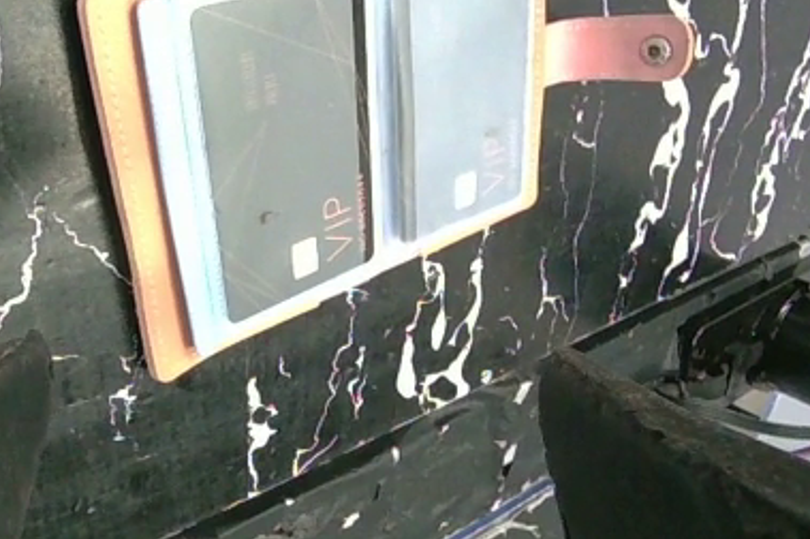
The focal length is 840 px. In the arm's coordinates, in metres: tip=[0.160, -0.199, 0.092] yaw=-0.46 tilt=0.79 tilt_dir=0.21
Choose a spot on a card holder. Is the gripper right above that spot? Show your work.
Card holder: at (120, 159)
Where the gripper would land: (97, 226)
Gap right in the picture ≈ 0.004 m
Gap up in the picture ≈ 0.020 m
Picture right, in the arm's axes = (cos(yaw), sin(yaw)) = (cos(-0.46), sin(-0.46)) = (0.896, -0.444)
Picture up, in the arm's axes = (-sin(yaw), cos(yaw)) = (0.444, 0.896)
Move = gap right × picture right + gap up × picture up = 0.004 × (0.896, -0.444) + 0.020 × (0.444, 0.896) = (0.012, 0.016) m
Goal = tip + move = (0.160, -0.199) + (0.012, 0.016) = (0.172, -0.183) m
Length of the move = √(0.012² + 0.016²) = 0.02000 m
Lined up (within 0.02 m)? 0.02000 ≥ 0.02, so no
